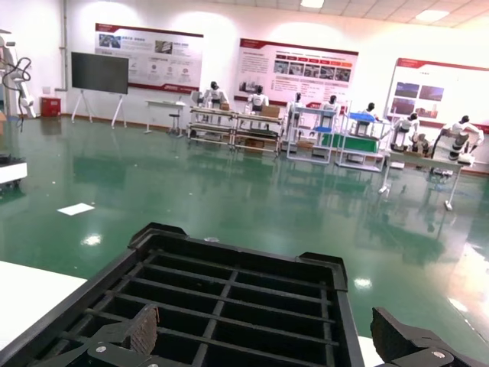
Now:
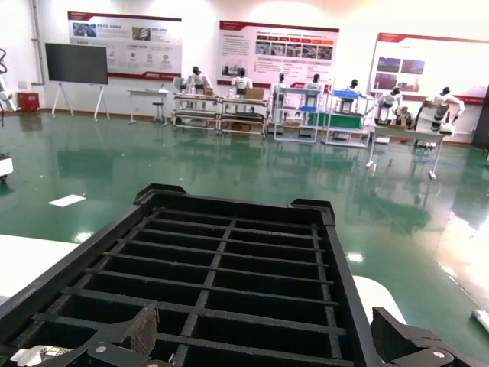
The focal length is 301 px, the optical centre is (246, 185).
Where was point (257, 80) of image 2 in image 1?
[273, 98]
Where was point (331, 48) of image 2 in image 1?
[349, 70]
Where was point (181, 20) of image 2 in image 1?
[203, 36]
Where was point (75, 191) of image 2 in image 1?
[85, 200]
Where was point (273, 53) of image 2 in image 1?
[291, 72]
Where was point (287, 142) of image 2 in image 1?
[300, 161]
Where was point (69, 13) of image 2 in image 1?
[97, 25]
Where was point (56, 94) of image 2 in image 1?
[77, 100]
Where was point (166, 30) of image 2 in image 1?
[187, 45]
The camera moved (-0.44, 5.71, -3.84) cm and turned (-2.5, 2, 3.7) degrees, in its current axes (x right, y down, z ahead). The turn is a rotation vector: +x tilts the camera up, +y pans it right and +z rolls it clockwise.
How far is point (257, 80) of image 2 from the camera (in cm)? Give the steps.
Match in image 1: (273, 98)
Lens distortion: small
Without the rotation = (273, 98) rotated by (2.5, -2, -3.7) degrees = (257, 83)
Shift in y = 83 - 80 = 3 px, too small to triangulate
Depth by eye ~ 602.6 cm
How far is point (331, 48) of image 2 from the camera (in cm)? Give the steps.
Match in image 1: (349, 70)
Lens distortion: small
Without the rotation = (349, 70) rotated by (2.5, -2, -3.7) degrees = (331, 50)
Shift in y = 50 - 48 = 2 px, too small to triangulate
Depth by eye ~ 576.0 cm
